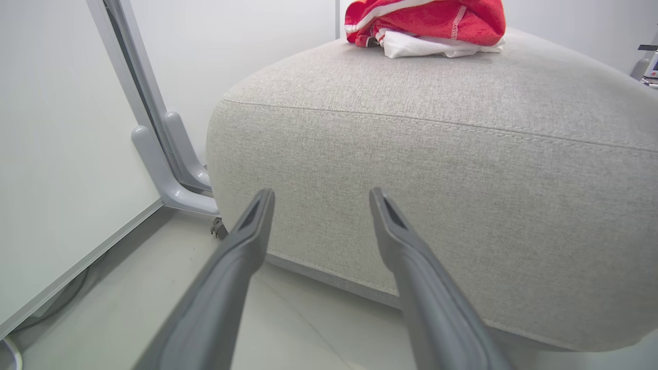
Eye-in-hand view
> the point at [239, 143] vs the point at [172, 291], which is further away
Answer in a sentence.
Comparing how far the point at [239, 143] and the point at [172, 291] are from the camera, the farther is the point at [172, 291].
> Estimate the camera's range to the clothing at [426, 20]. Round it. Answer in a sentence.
From where the picture was taken, the clothing at [426, 20] is about 11 in away.
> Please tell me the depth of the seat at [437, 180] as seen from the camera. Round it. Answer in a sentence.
The camera is separated from the seat at [437, 180] by 9 in.
